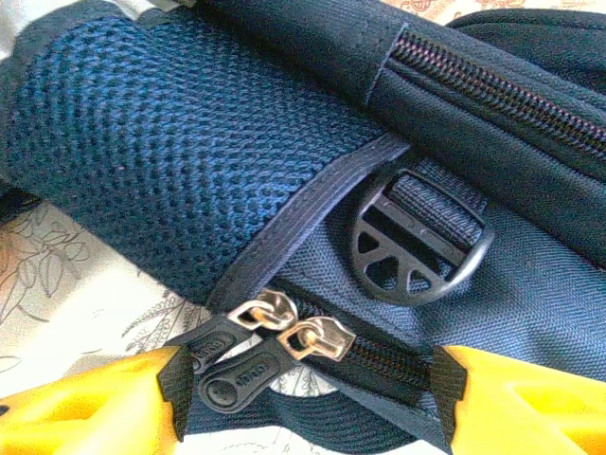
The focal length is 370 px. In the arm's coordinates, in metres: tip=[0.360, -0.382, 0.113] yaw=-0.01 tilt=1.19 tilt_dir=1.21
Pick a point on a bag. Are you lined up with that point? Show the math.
Bag: at (411, 213)
Going straight down, the gripper lands at: (313, 363)
Gap right in the picture ≈ 0.005 m
Gap up in the picture ≈ 0.030 m
Picture right, in the arm's axes = (cos(yaw), sin(yaw)) = (cos(-0.01), sin(-0.01)) = (1.000, -0.010)
Picture up, in the arm's axes = (-sin(yaw), cos(yaw)) = (0.010, 1.000)
Move = gap right · picture right + gap up · picture up = 0.005 · (1.000, -0.010) + 0.030 · (0.010, 1.000) = (0.005, 0.030) m
Target = tip + move = (0.360, -0.382) + (0.005, 0.030) = (0.365, -0.352) m
Distance to move = √(0.005² + 0.030²) = 0.030 m
Lined up (within 0.02 m)? 0.030 ≥ 0.02, so no
